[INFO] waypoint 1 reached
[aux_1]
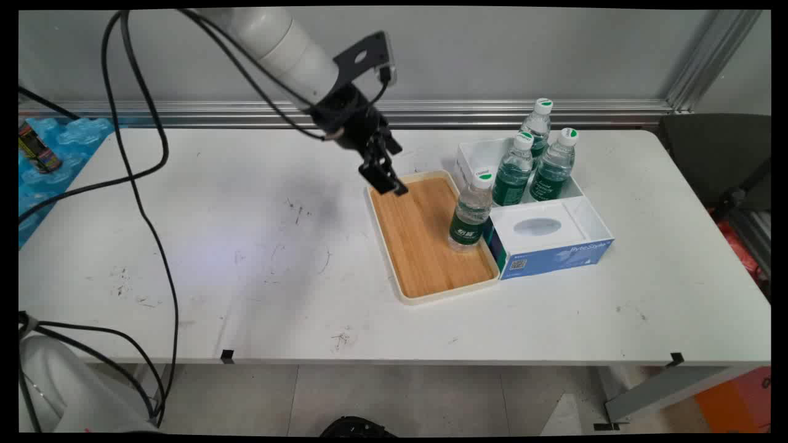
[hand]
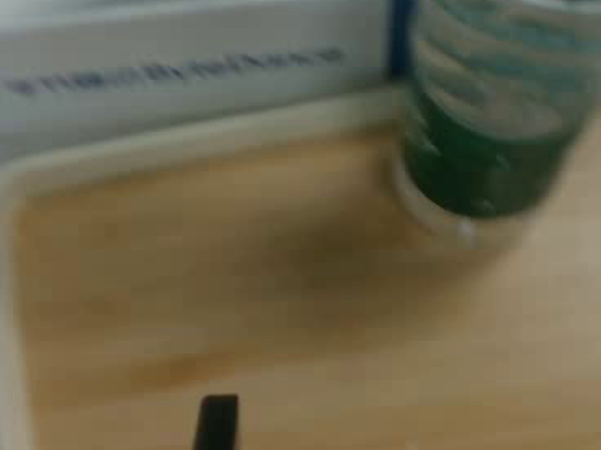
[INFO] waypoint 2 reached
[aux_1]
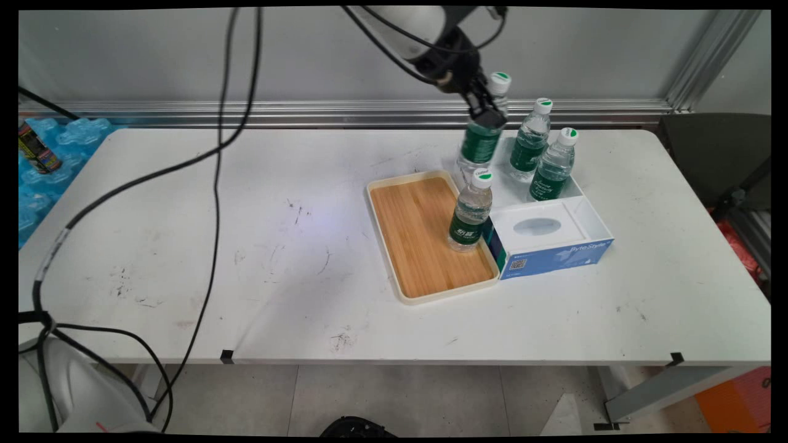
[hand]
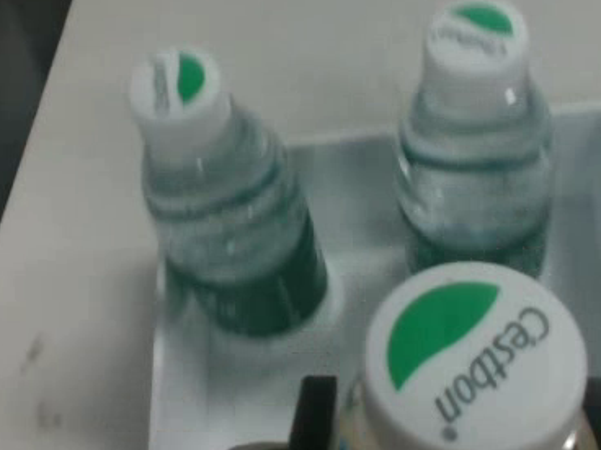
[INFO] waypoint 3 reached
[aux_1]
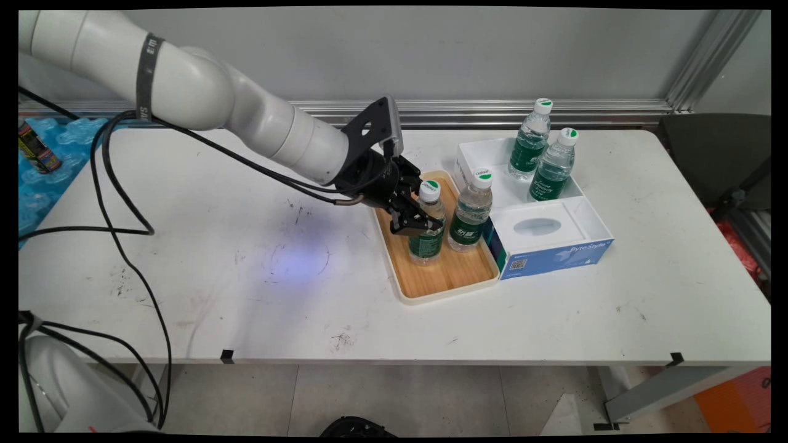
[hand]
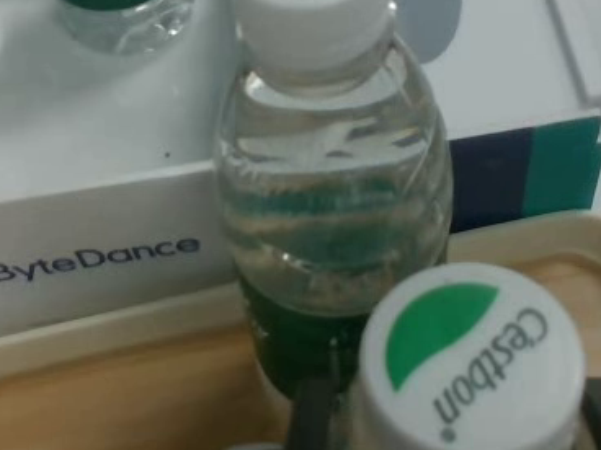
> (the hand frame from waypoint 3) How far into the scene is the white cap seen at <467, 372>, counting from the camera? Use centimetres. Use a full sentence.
The white cap seen at <467, 372> is at a depth of 14.3 centimeters.
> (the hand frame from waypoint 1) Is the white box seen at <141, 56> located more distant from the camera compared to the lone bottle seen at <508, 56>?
Yes
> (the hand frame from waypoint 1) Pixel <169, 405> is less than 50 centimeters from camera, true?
Yes
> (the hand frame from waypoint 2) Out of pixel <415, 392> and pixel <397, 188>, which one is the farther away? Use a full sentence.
Between pixel <415, 392> and pixel <397, 188>, the more distant from the lens is pixel <397, 188>.
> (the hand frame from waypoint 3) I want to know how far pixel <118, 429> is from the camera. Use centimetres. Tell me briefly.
The z-distance from the camera to pixel <118, 429> is 34.5 centimeters.
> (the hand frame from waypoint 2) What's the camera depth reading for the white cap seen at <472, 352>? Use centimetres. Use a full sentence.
Seen from the camera, the white cap seen at <472, 352> lies at a depth of 14.6 centimeters.
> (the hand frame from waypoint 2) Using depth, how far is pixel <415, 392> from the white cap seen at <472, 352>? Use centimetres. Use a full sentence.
The real-world distance between pixel <415, 392> and the white cap seen at <472, 352> is approximately 1.1 centimeters.
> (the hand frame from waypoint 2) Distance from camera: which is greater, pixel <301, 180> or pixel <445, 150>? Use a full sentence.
Comparing pixel <301, 180> with pixel <445, 150>, the object at greater depth is pixel <301, 180>.
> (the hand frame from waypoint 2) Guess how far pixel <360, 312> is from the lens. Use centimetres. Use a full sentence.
Seen from the camera, pixel <360, 312> lies at a depth of 47.5 centimeters.
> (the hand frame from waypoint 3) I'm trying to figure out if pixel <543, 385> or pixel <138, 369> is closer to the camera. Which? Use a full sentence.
Between pixel <543, 385> and pixel <138, 369>, the one that comes first in depth is pixel <543, 385>.
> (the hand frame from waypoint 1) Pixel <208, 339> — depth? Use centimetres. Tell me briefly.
The z-distance from the camera to pixel <208, 339> is 37.7 centimeters.
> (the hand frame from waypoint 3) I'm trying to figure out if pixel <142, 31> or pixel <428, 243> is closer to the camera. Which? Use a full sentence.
Of pixel <428, 243> and pixel <142, 31>, the one nearer the lens is pixel <428, 243>.
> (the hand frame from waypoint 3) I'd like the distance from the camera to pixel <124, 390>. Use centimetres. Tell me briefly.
The photo places pixel <124, 390> at a depth of 35.3 centimeters.
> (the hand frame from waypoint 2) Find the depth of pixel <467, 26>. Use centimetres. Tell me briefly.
Measured from the camera, pixel <467, 26> is 30.8 centimeters away.
